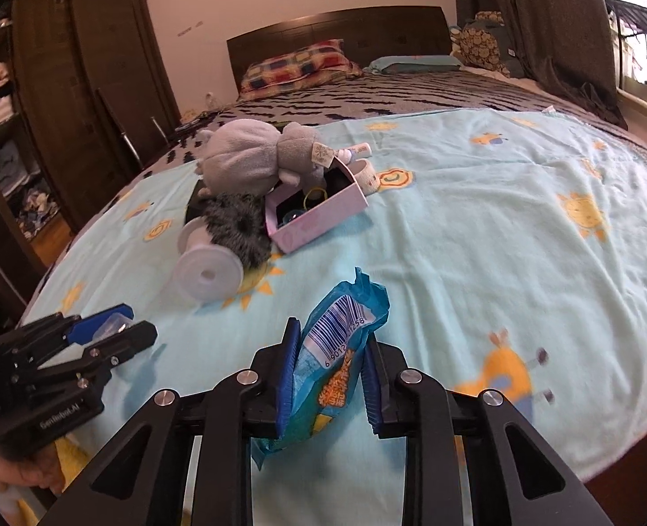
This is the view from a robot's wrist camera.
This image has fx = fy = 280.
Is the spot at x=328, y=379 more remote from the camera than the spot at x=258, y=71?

No.

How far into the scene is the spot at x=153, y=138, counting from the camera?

About 135.7 cm.

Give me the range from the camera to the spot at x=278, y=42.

About 132.8 cm.

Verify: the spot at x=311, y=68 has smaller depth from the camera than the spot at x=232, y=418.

No.

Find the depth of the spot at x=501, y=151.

About 26.5 cm.

